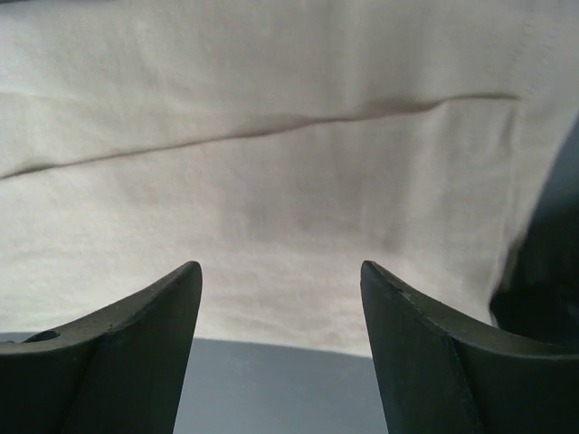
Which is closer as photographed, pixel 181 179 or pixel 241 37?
pixel 241 37

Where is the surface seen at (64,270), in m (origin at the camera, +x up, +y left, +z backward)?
(-0.031, 0.139, -0.216)

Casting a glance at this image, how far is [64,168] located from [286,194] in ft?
0.370

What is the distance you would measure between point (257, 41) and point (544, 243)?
0.144 meters

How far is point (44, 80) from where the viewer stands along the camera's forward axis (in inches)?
6.02

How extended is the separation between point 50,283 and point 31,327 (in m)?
0.056

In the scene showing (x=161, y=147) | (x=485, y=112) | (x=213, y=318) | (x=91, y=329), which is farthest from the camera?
(x=213, y=318)

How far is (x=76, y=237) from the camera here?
0.200m

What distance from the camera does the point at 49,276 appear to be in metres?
0.219

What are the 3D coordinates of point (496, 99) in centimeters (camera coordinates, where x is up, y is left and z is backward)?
(4.3, -7.4, -12.5)

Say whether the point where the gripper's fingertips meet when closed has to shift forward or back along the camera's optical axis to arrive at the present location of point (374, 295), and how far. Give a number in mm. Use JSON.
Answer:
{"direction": "back", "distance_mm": 24}

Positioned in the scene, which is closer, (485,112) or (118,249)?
(485,112)

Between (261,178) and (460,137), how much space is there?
0.272 ft

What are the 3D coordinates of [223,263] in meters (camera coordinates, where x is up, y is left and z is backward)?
(-0.023, 0.035, -0.190)

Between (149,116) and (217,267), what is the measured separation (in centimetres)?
8.4

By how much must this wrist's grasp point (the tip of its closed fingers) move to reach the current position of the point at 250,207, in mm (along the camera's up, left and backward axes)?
(26, 15, -19)

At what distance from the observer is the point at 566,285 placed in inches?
4.93

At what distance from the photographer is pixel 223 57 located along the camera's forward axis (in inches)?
5.30

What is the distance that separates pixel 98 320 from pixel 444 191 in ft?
0.431

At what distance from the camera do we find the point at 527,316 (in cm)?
12.8

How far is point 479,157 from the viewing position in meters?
0.137

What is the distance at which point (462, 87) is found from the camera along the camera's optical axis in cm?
12.5

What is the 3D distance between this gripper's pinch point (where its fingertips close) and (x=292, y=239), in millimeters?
27

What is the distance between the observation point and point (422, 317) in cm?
8.7

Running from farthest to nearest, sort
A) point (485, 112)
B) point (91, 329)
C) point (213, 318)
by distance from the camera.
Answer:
point (213, 318)
point (485, 112)
point (91, 329)

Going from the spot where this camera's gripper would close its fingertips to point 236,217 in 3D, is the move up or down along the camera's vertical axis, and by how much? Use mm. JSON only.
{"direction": "up", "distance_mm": 21}

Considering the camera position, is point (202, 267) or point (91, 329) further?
point (202, 267)
